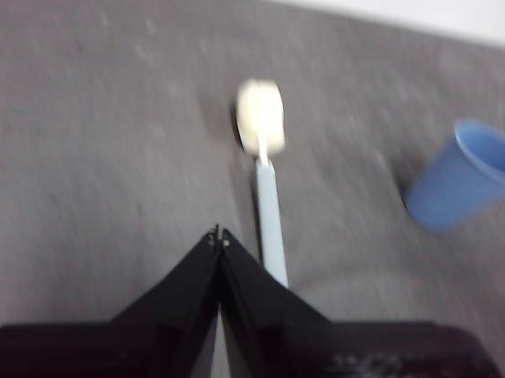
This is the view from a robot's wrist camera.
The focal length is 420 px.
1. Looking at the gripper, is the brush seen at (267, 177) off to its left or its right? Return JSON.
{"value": "right"}
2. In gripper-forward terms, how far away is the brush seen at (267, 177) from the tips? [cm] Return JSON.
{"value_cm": 27.3}
